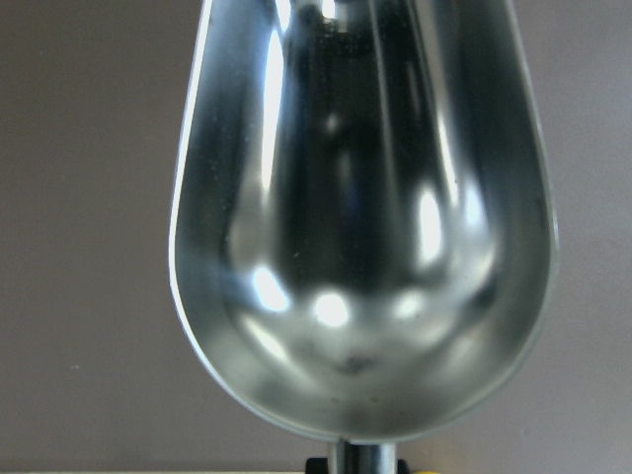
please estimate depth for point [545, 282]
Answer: about 18cm
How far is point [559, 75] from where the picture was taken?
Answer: about 34cm
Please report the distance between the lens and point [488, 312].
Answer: about 15cm
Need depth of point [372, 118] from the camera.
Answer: about 15cm
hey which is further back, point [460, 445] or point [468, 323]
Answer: point [460, 445]
